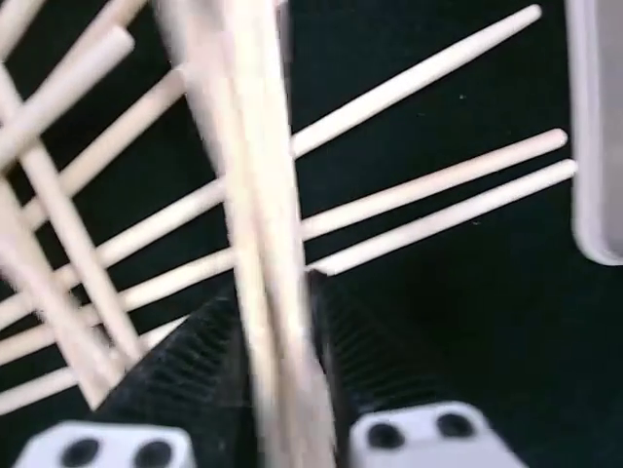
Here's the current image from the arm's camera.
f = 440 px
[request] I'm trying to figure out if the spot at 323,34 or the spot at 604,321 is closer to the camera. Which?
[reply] Of the spot at 323,34 and the spot at 604,321, the lower depth value goes to the spot at 323,34.
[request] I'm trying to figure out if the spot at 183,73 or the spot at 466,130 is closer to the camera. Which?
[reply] Of the spot at 183,73 and the spot at 466,130, the lower depth value goes to the spot at 183,73.
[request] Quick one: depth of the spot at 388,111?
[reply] From the look of it, the spot at 388,111 is 4.8 in from the camera.
